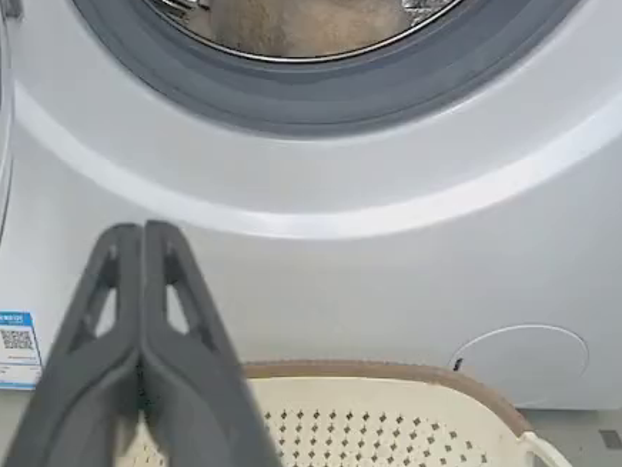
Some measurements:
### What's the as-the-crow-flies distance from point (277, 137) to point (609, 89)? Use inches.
Point (277, 137) and point (609, 89) sit about 8.5 in from each other.

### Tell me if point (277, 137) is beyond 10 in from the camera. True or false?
true

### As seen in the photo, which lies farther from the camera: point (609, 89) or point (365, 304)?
Comparing how far point (609, 89) and point (365, 304) are from the camera, the farther is point (365, 304).

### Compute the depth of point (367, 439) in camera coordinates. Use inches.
The distance between the camera and point (367, 439) comes out to 23.5 in.

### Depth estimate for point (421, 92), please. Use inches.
Measured from the camera, point (421, 92) is 19.2 in away.

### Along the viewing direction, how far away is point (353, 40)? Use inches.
The distance between the camera and point (353, 40) comes out to 24.0 in.

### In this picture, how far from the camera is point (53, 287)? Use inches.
The range from the camera to point (53, 287) is 21.7 in.

